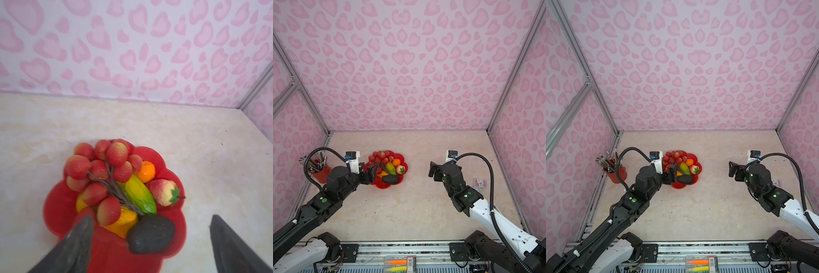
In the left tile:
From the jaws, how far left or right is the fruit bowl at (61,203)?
15.2 cm left.

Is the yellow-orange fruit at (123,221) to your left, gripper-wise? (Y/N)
Y.

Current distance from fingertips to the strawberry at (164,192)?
21.6 cm.

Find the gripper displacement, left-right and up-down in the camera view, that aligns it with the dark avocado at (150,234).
0.2 cm right, then 14.9 cm down.

